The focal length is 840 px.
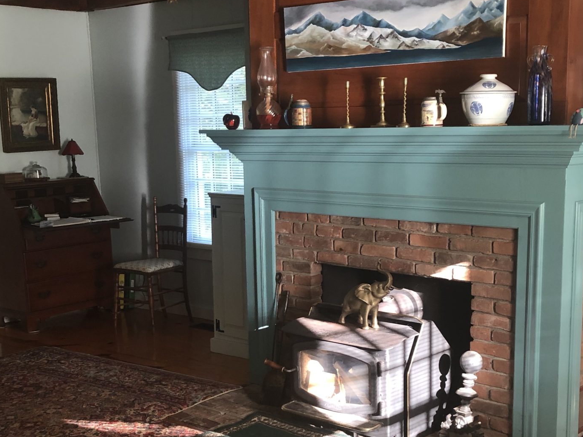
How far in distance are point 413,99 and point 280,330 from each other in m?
1.32

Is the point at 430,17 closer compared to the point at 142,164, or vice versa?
the point at 430,17

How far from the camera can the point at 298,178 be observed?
14.5 ft

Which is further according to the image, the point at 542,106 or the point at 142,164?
the point at 142,164

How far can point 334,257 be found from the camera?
14.3ft

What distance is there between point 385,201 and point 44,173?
347 cm

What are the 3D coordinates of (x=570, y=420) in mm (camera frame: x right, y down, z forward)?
(1242, 898, 3675)

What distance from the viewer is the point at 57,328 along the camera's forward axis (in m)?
6.28

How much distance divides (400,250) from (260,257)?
3.02ft

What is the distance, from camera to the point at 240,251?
530 cm

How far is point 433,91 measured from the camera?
3961 millimetres

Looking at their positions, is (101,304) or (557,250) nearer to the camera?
(557,250)

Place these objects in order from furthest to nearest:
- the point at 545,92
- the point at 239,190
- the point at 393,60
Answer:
the point at 239,190 > the point at 393,60 > the point at 545,92

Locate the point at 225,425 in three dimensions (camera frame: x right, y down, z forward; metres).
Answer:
(-0.33, 1.02, 4.09)

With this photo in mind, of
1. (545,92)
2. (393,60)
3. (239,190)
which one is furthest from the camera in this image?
(239,190)

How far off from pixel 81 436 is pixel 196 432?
55cm

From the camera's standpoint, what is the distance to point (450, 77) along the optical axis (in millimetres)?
3886

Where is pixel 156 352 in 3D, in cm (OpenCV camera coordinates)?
(-89, 88, 550)

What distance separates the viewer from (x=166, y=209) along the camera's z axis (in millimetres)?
6446

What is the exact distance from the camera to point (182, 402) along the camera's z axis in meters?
4.47

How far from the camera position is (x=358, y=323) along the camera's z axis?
4039mm

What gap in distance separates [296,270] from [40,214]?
268cm

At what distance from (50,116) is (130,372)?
2623 mm
